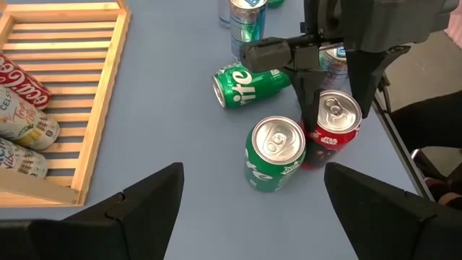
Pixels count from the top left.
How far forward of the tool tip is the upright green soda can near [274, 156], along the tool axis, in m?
The upright green soda can near [274, 156]: 0.122 meters.
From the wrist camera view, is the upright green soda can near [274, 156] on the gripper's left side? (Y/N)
N.
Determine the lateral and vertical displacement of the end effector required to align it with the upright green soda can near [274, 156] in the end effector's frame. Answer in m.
Move 0.032 meters to the right and 0.051 meters down.
